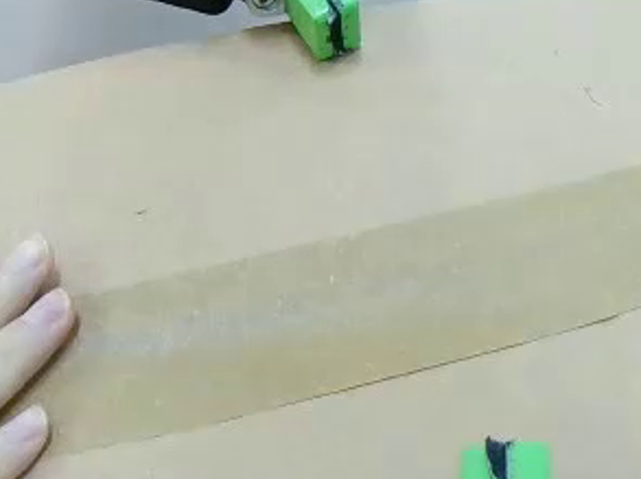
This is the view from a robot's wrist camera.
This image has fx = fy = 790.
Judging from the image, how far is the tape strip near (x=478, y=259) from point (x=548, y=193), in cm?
~3.1 cm

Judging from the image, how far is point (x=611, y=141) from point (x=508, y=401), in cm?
~9.3 cm

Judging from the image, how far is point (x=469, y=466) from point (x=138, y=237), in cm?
~11.6 cm

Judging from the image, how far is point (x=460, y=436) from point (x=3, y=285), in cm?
~12.5 cm

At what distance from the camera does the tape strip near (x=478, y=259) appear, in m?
~0.194 m

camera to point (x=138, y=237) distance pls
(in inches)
~8.3 in

